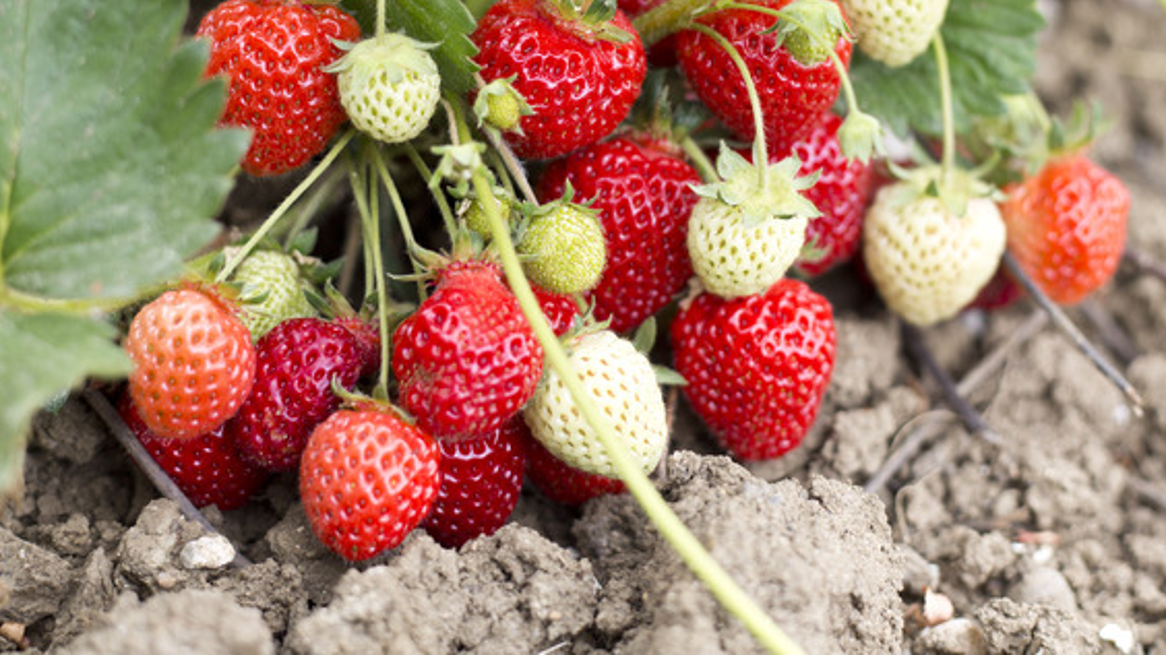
Camera-to-green leaf @ <50, 94> range, in m?
0.298m.
How far does the camera sit from the unripe white strawberry @ <931, 251>, in m?
0.369m.
Looking at this photo, is the ripe red strawberry @ <633, 222> or the spot at pixel <997, 315> farther from where the picture was taken?
The spot at pixel <997, 315>.
Pick the nearer of the spot at pixel <941, 424> and the strawberry stem @ <284, 207>.
The strawberry stem @ <284, 207>.
Depth to the spot at pixel <1133, 158>, please. Measure in m.
0.469m.
